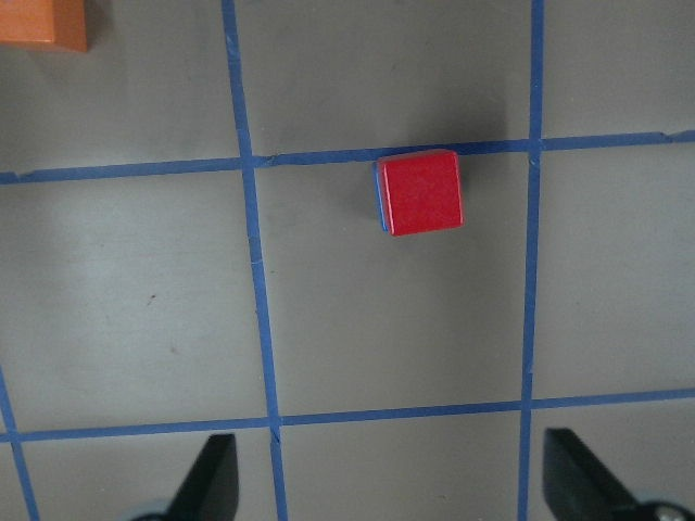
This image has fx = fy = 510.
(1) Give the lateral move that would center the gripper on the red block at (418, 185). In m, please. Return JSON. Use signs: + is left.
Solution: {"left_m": -0.037}
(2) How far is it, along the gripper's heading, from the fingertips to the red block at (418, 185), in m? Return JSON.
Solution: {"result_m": 0.215}
